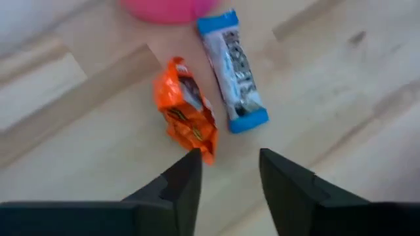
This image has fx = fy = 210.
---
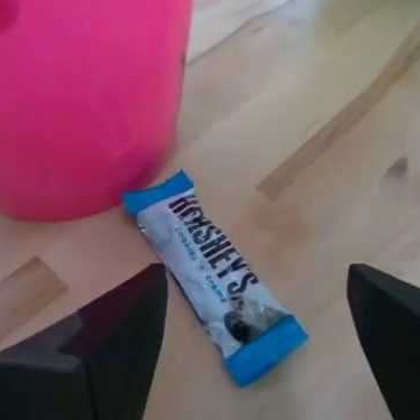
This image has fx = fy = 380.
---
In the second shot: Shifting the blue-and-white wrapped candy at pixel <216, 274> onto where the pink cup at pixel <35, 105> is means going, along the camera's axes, 0.05 m left, 0.06 m up and 0.04 m back.
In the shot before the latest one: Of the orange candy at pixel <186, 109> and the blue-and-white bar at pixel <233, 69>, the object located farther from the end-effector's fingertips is the blue-and-white bar.
